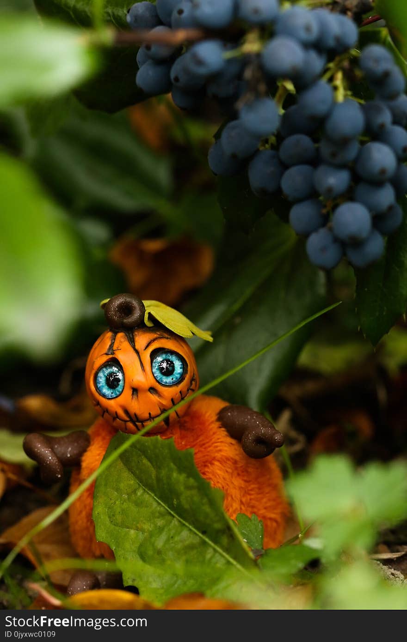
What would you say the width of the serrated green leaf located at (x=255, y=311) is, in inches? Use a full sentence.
The estimated width of the serrated green leaf located at (x=255, y=311) is 1.4 in.
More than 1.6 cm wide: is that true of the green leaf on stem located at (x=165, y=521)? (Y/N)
Y
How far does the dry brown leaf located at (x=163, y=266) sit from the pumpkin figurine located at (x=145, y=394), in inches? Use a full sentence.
The pumpkin figurine located at (x=145, y=394) and the dry brown leaf located at (x=163, y=266) are 6.3 in apart.
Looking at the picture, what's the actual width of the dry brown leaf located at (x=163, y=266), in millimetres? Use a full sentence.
The width across the dry brown leaf located at (x=163, y=266) works out to 25 mm.
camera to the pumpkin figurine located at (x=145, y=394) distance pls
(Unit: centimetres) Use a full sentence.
The camera is separated from the pumpkin figurine located at (x=145, y=394) by 23.5 cm.
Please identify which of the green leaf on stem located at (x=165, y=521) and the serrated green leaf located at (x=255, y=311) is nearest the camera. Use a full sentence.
The nearer to the camera, of the green leaf on stem located at (x=165, y=521) and the serrated green leaf located at (x=255, y=311), is the green leaf on stem.
